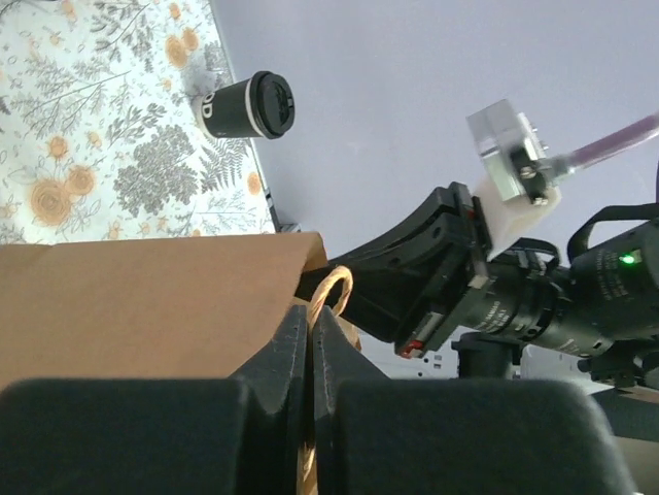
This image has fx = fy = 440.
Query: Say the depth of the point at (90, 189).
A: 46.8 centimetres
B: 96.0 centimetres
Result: A
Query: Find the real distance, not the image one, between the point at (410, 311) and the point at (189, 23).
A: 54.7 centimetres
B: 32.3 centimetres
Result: A
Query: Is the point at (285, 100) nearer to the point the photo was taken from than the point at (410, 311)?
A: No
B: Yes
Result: A
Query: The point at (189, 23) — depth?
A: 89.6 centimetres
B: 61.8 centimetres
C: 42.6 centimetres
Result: B
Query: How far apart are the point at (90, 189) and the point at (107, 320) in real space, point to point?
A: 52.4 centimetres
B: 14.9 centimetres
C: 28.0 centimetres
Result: C
